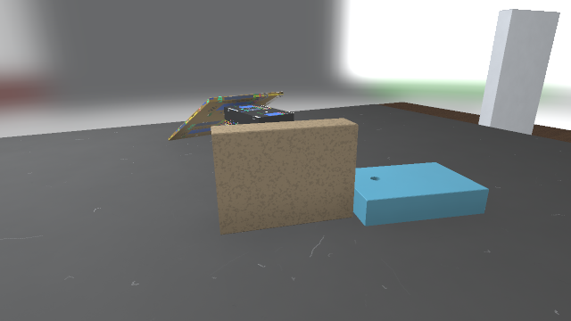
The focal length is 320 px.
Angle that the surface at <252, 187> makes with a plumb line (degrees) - 0°
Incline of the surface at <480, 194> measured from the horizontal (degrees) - 89°
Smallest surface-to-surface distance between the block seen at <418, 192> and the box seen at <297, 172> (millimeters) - 5 millimetres
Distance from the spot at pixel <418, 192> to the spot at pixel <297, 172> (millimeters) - 115 millimetres
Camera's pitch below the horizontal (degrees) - 18°
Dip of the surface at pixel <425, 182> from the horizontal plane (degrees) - 0°
